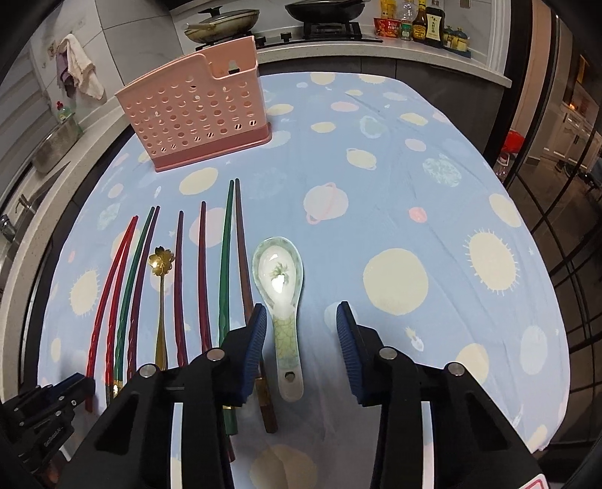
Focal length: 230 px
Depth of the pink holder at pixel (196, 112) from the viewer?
22.2 centimeters
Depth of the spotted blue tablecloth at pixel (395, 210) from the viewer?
20.0 centimeters
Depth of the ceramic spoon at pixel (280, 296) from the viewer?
16.1 centimeters
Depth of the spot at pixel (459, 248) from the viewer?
17.3 centimeters
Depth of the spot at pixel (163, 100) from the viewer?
19.7 centimeters
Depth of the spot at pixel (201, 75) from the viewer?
18.4 centimeters
